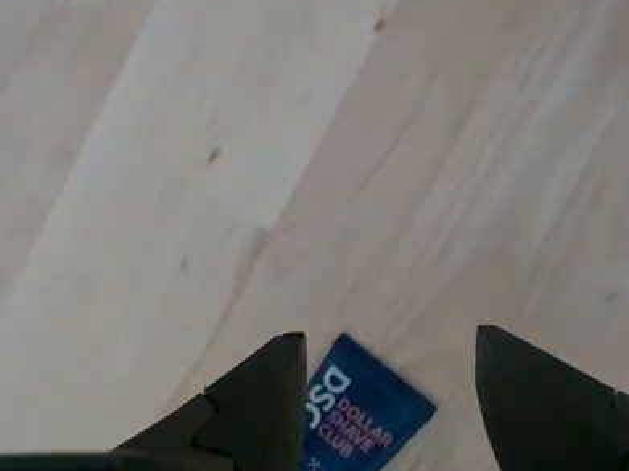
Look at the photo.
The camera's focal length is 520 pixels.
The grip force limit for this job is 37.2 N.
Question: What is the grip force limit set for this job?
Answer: 37.2 N

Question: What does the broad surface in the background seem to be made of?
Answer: It seems to be made of light-coloured wood, with visible grain and small dark knots.

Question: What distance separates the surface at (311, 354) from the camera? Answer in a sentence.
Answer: The estimated depth of the surface at (311, 354) from the camera is 8.0 in.

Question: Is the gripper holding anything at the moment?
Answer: No, its jaws look open and don't appear to be gripping anything.

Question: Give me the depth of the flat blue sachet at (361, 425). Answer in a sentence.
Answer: The camera's distance to the flat blue sachet at (361, 425) comes out to 7.7 in.

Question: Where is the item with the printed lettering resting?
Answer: On the pale, wood-grained surface

